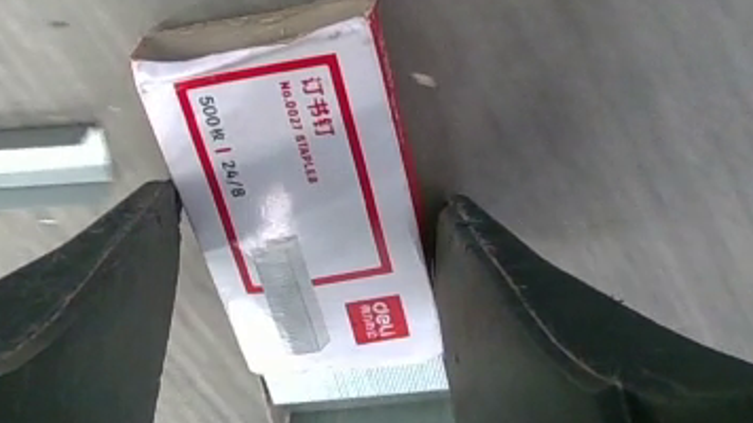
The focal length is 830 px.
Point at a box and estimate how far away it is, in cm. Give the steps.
Position in the image: (269, 106)
Endpoints: (188, 216), (410, 172)
Span in the image = sqrt((410 - 188)^2 + (216 - 172)^2) = 226 px
True span: about 3.8 cm
Depth = focal length * true span / span in the image = 830 * 3.8 / 226 = 14.0 cm
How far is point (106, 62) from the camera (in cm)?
14.5
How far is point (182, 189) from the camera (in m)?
0.14
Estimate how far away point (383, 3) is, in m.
0.14
